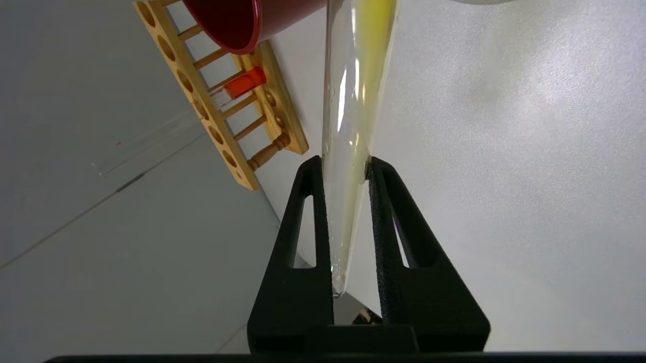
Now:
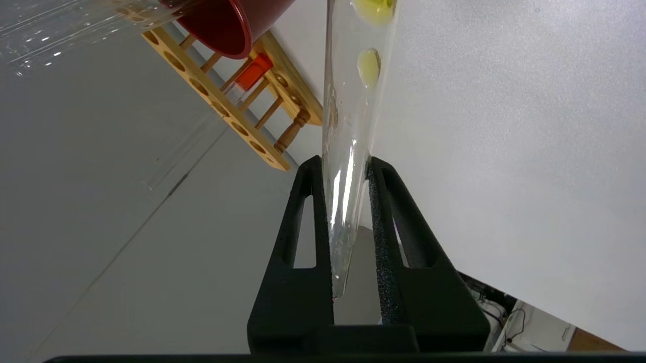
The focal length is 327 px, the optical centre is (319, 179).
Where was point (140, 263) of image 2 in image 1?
[60, 260]
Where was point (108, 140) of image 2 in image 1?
[66, 116]
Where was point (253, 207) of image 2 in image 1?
[205, 224]
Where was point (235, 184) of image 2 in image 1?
[193, 196]
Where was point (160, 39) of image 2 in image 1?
[158, 22]
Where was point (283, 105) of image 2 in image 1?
[265, 124]
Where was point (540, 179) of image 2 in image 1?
[506, 248]
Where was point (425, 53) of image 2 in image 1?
[421, 101]
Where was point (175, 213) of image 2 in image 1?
[119, 212]
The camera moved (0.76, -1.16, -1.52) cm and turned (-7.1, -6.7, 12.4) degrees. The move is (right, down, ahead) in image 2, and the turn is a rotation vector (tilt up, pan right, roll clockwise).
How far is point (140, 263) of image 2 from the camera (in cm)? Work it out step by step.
Match in image 1: (60, 260)
Lens distortion: small
Corrected for the turn = (60, 260) rotated by (7.1, 6.7, -12.4) degrees = (140, 258)
Parallax in y = 258 - 263 = -5 px, too small to triangulate
Estimated depth ≈ 52.5 cm
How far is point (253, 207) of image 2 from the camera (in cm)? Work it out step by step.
Match in image 1: (205, 224)
Lens distortion: small
Corrected for the turn = (205, 224) rotated by (7.1, 6.7, -12.4) degrees = (255, 201)
Parallax in y = 201 - 207 = -6 px, too small to triangulate
Estimated depth ≈ 64.1 cm
